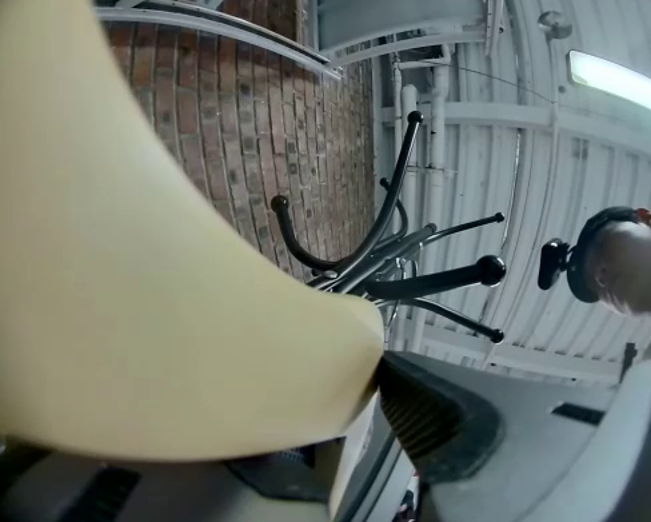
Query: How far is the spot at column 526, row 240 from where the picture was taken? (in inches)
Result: 41.2
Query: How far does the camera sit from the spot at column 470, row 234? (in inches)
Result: 52.0
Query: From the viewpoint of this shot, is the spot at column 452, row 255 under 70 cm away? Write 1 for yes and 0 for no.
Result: 0
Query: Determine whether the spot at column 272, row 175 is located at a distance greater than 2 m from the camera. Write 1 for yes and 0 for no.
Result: 0
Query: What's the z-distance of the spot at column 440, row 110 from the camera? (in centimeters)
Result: 82.2
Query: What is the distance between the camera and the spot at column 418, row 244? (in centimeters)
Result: 31.2
